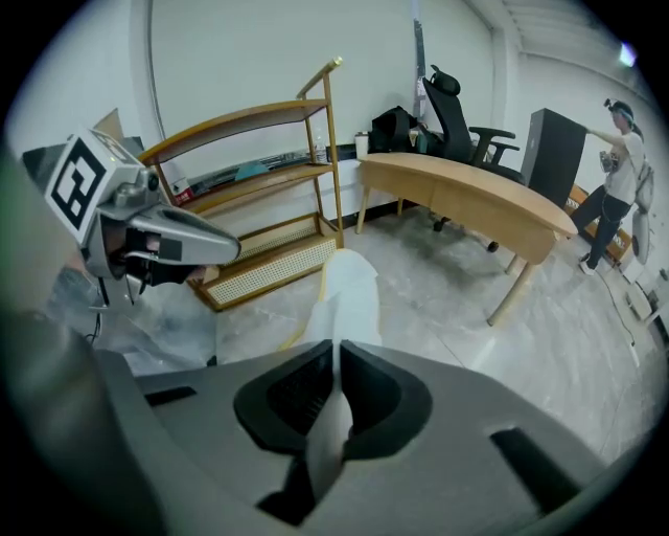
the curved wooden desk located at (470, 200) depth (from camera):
367 mm.
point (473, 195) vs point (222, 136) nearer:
Point (473, 195).
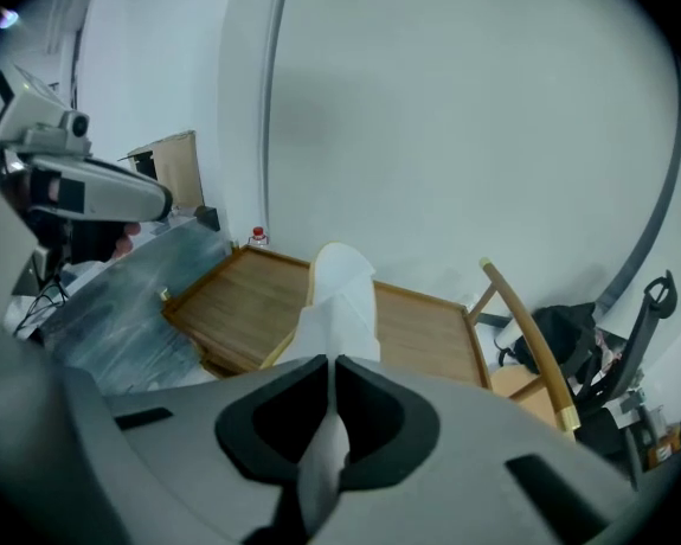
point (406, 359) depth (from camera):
313 mm.
